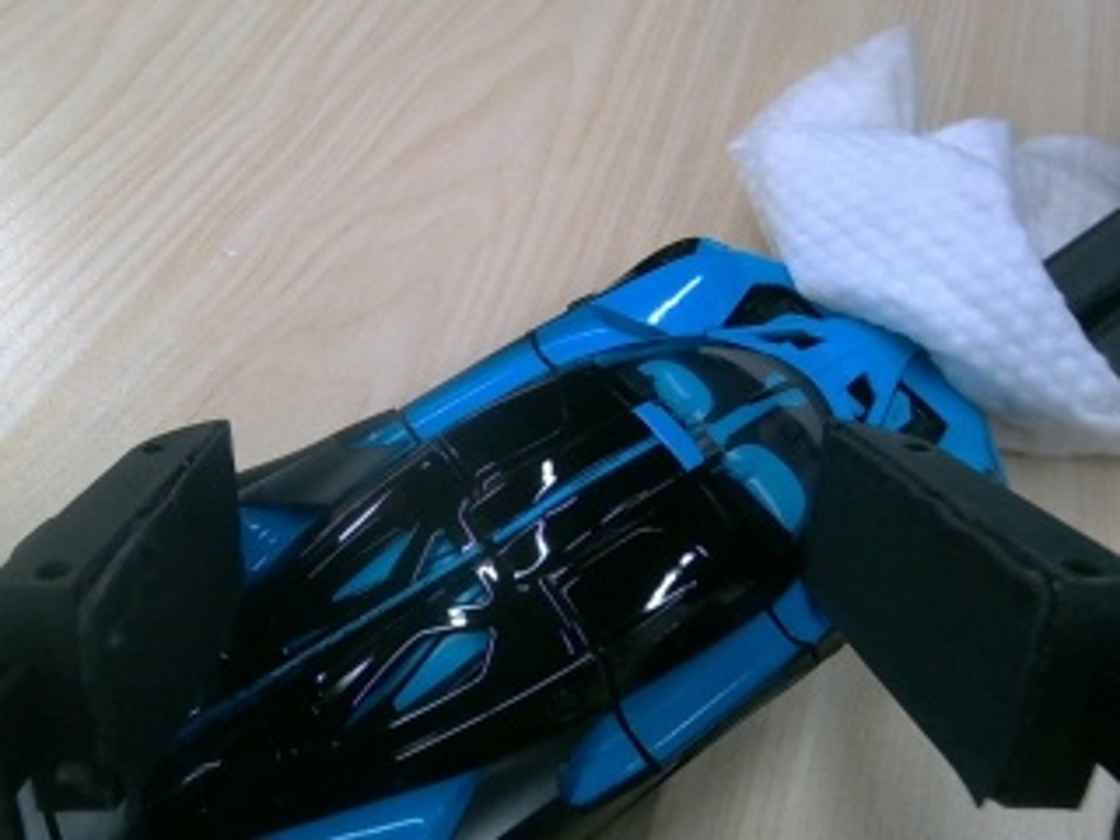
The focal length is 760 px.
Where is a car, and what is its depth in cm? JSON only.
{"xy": [526, 610], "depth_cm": 8.8}
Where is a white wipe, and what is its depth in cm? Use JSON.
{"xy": [918, 218], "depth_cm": 12.1}
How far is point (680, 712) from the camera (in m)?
0.09
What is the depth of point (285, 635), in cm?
8.5
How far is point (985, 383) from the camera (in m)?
0.12
